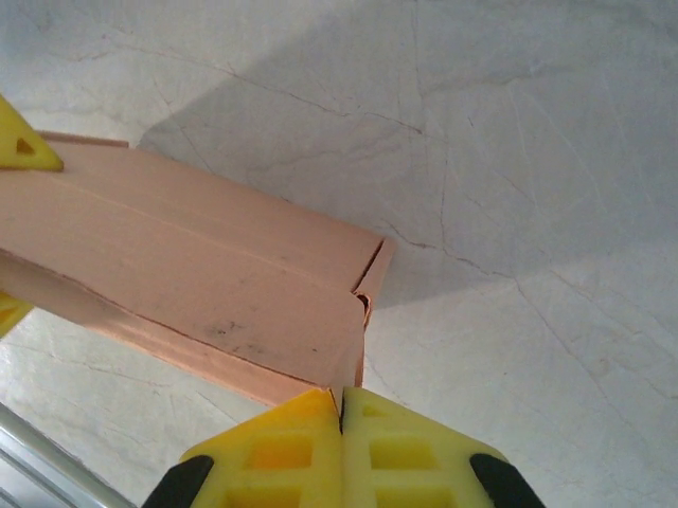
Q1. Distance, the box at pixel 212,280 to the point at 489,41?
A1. 0.166 m

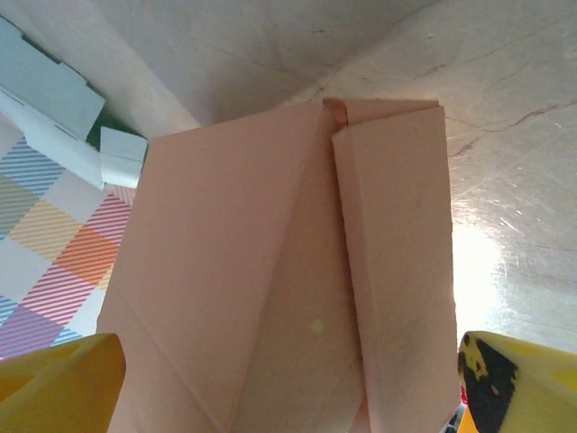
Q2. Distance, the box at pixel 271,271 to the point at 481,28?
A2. 0.075 m

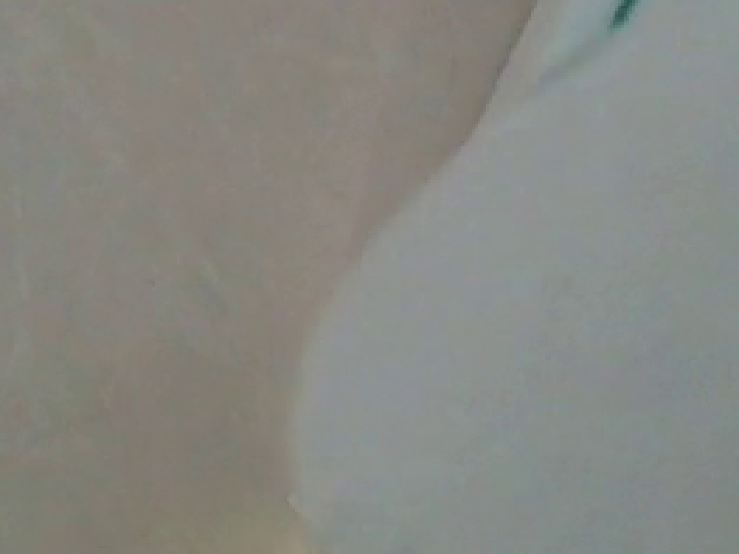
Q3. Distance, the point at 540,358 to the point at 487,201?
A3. 0.024 m

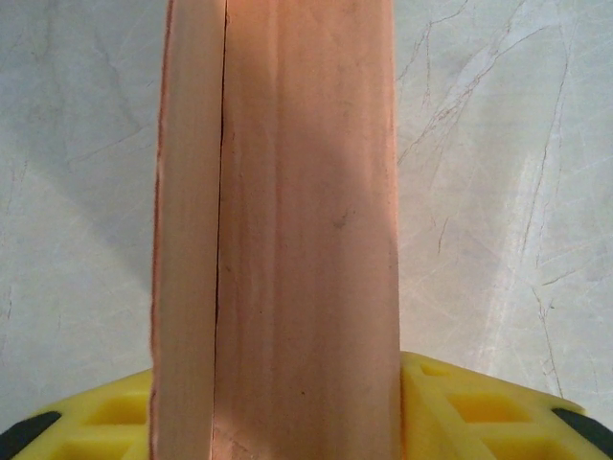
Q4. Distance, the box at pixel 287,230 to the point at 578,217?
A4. 0.164 m

